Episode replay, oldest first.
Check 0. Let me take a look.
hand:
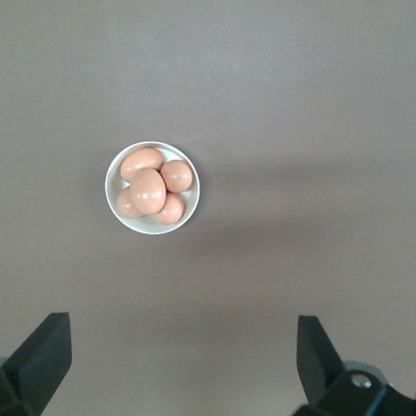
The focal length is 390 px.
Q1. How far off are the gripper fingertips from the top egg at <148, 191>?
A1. 313 mm

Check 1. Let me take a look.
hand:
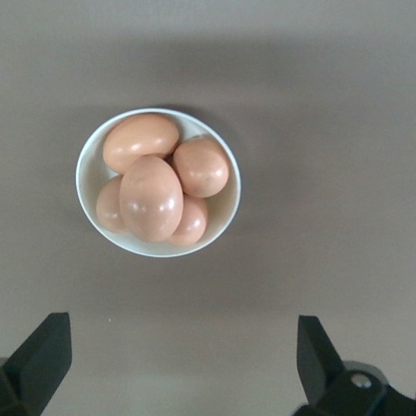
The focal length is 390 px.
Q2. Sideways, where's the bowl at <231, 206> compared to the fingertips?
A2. 26 mm to the right

